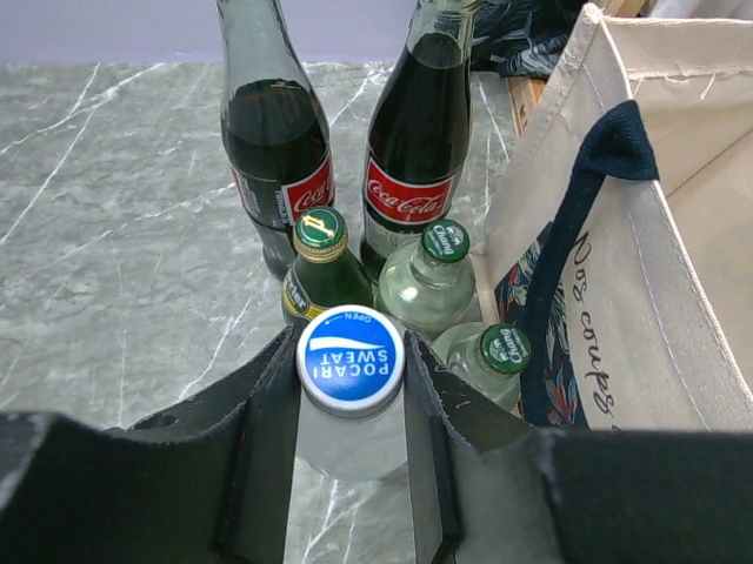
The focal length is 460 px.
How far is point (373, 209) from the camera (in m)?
0.312
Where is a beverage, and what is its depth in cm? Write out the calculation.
Pixel: (419, 132)
Edge pixels: (368, 134), (468, 145)
Span in the image = √((468 − 368)² + (145 − 134)²) = 101 px
Actual span ≈ 5.6 cm
Depth = focal length × actual span ÷ span in the image = 460 × 5.6 ÷ 101 = 25.5 cm
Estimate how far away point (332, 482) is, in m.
0.361
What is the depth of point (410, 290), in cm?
28.9
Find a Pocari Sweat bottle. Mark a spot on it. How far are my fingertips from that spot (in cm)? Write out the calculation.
Where the fingertips would meet: pixel (356, 339), depth ≈ 14.9 cm
Pocari Sweat bottle: pixel (351, 353), depth ≈ 12.4 cm
Forward = object depth − fingertip depth = 12.4 − 14.9 = -2.5 cm
Right of the fingertips ≈ 0.0 cm
Down from the fingertips ≈ 0.1 cm
Total distance = √(forward² + right² + down²) = √((-2.5)² + 0.0² + 0.1²) = 2.5 cm
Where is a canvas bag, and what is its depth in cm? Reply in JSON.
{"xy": [650, 351], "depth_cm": 17.4}
